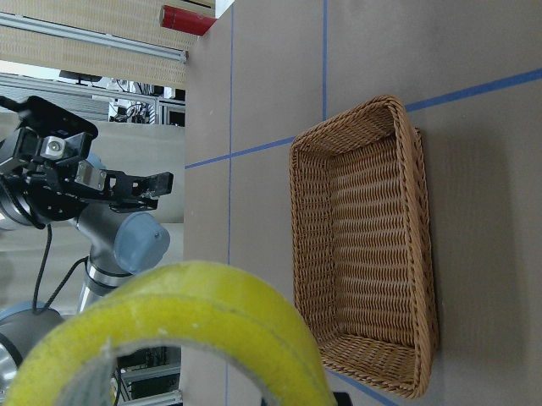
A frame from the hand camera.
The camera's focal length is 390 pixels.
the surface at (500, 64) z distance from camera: 41 centimetres
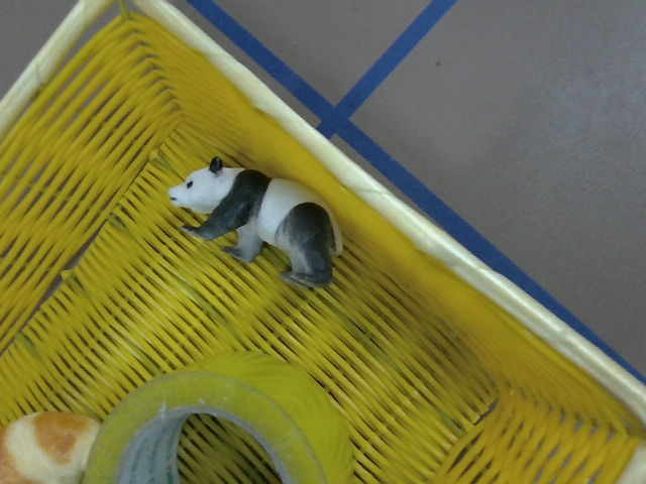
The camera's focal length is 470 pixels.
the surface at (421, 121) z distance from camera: 24 centimetres
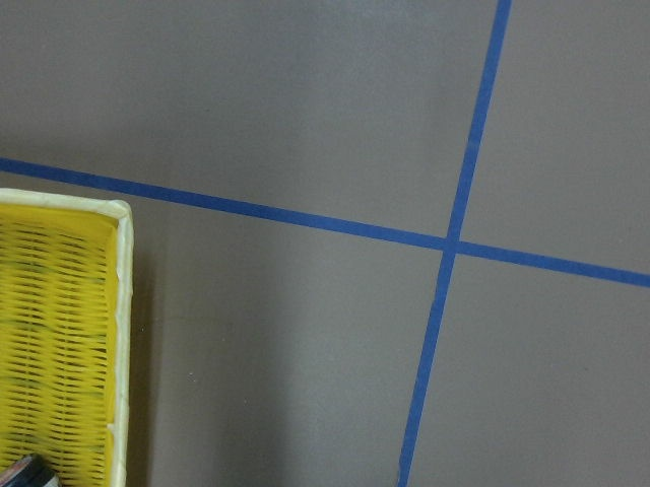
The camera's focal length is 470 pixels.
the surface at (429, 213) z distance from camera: 36 centimetres
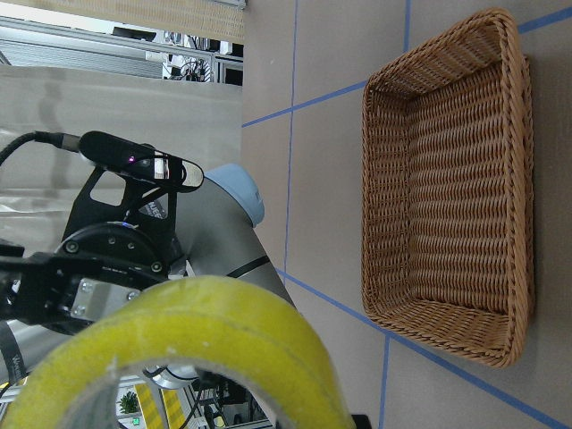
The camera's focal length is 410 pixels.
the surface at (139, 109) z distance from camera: 171 centimetres
